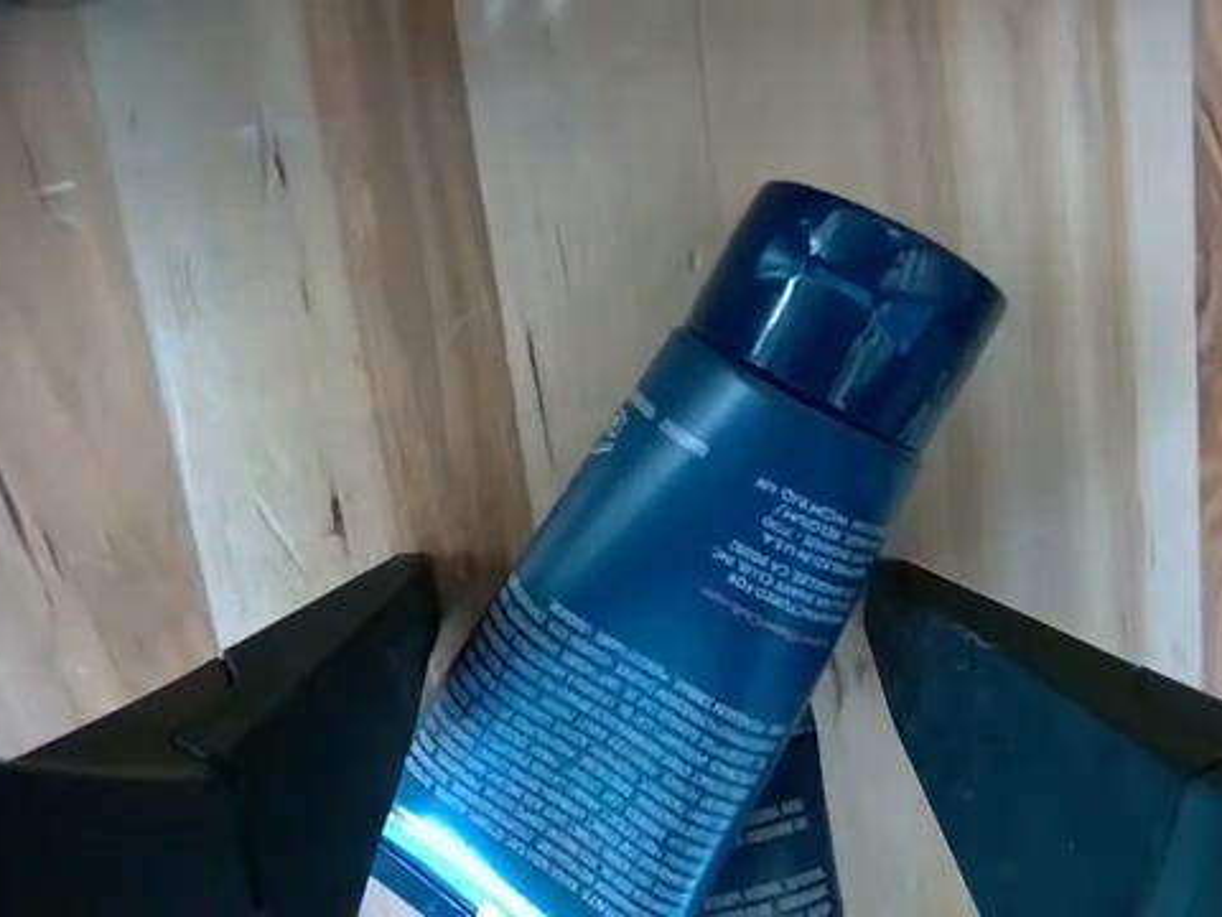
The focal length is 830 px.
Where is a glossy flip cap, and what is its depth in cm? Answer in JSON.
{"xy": [843, 306], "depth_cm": 8.0}
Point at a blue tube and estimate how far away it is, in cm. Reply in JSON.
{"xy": [602, 798], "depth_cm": 8.8}
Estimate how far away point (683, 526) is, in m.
0.084
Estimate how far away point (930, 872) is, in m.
0.114
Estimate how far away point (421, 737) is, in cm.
9.5
